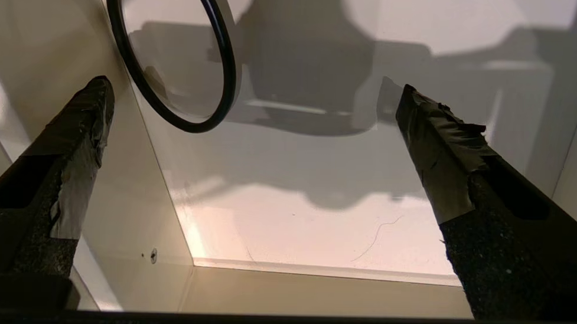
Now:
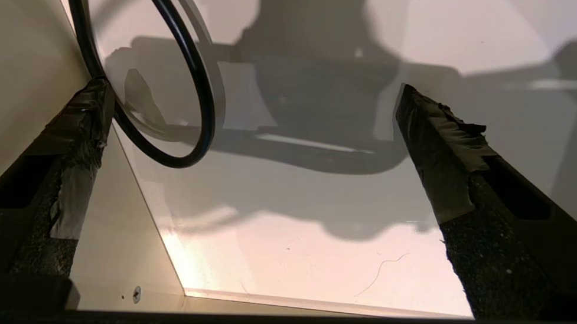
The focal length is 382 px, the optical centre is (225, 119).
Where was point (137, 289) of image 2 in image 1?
[154, 251]
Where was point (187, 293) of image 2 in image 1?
[196, 262]
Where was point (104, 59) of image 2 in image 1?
[131, 32]
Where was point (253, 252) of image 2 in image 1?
[260, 219]
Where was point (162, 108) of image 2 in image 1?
[182, 78]
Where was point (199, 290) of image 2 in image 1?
[208, 259]
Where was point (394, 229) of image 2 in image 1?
[392, 194]
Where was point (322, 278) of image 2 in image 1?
[324, 243]
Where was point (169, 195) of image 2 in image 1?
[184, 164]
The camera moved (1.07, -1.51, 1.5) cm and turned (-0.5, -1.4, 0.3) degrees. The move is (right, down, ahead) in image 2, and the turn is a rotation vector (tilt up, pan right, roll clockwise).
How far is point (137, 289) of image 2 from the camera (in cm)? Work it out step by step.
Same point in image 1: (154, 251)
Lens distortion: small
Corrected for the turn = (154, 251) rotated by (0.5, 1.4, -0.3) degrees = (164, 247)
Shift in y = 247 - 289 = -42 px
Pixels from centre = 247 - 119 = 128 px
Depth = (focal length · move down - pixels from centre · move ahead) / shift = (382 · (-1.51) - 128 · 1.5) / (-42) = (-576.82 - 192) / (-42) = -768.82 / (-42) = 18.3 cm
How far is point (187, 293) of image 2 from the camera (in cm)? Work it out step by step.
Same point in image 1: (196, 262)
Lens distortion: small
Corrected for the turn = (196, 262) rotated by (0.5, 1.4, -0.3) degrees = (206, 258)
Shift in y = 258 - 293 = -35 px
Pixels from centre = 258 - 119 = 139 px
Depth = (focal length · move down - pixels from centre · move ahead) / shift = (382 · (-1.51) - 139 · 1.5) / (-35) = (-576.82 - 208.5) / (-35) = -785.32 / (-35) = 22.4 cm
